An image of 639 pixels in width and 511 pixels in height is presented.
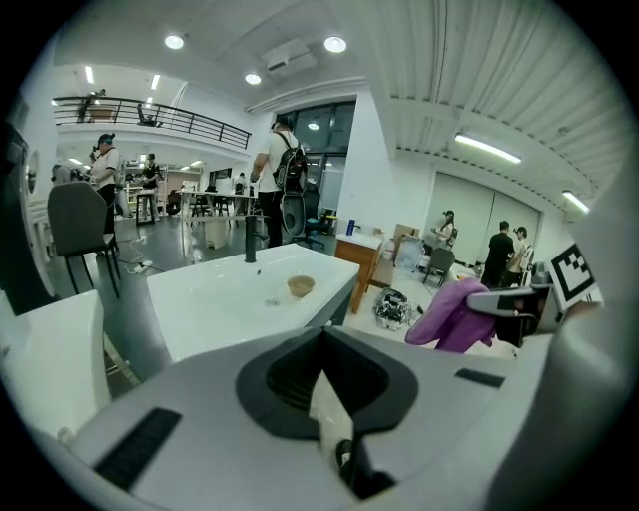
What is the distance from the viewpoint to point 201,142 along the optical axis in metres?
3.206

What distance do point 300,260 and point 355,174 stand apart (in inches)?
143.59

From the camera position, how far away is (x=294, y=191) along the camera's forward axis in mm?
1465

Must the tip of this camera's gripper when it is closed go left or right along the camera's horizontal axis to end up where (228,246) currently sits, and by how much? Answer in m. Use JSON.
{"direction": "left", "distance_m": 1.260}

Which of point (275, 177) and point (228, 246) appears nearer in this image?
point (275, 177)

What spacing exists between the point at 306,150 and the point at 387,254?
3.909 m

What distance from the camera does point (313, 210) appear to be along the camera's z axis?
2488 mm

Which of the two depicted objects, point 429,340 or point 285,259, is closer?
point 429,340

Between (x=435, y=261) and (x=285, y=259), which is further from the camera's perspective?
(x=435, y=261)

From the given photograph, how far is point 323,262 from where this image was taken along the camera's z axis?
2.176 ft

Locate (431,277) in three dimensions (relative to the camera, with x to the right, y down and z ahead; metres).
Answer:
(2.331, 0.518, 2.707)

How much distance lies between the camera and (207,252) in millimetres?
1547

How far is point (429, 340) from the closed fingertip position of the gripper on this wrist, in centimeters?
20.0

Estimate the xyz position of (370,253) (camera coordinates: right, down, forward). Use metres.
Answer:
(0.446, -0.002, 1.286)

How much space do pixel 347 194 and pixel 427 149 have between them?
7.113ft

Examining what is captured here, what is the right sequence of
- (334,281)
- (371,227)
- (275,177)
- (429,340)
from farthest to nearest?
1. (371,227)
2. (275,177)
3. (334,281)
4. (429,340)

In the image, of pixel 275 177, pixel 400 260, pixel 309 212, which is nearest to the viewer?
pixel 275 177

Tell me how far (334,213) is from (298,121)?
3.608m

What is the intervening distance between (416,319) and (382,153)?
361.4 centimetres

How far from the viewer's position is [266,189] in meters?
1.376

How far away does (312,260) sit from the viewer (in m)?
0.659

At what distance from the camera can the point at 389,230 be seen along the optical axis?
11.293 ft

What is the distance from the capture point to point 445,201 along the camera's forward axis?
2.795 meters

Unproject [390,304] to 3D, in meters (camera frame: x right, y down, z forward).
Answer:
(0.744, 0.546, 1.456)

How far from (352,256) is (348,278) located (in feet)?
2.660

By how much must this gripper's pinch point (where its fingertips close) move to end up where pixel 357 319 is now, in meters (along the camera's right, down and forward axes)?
(0.357, 0.595, 1.257)

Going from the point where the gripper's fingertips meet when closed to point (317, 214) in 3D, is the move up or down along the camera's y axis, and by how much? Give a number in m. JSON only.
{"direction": "up", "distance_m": 0.727}
